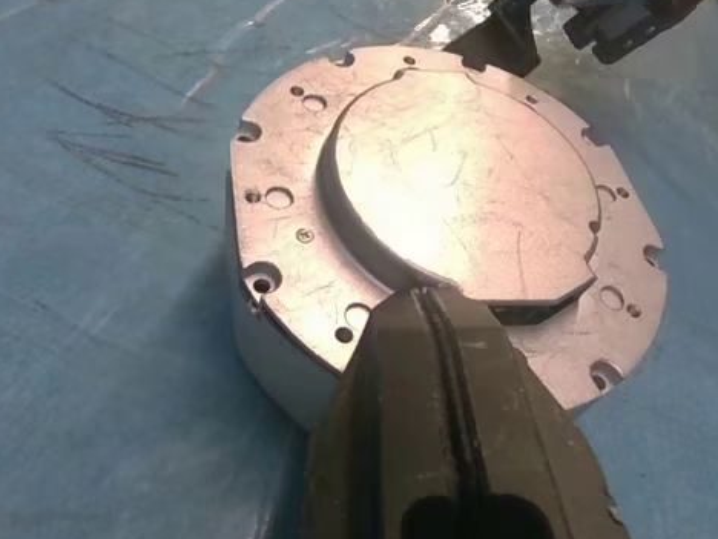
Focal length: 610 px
- depth to the lid at 459,198 (centimetres): 12
- camera-to-point at 200,396 distance (centimetres): 12
- depth at the point at 171,57 (centimetres): 20
- the point at 681,436 camera depth (centimetres): 15
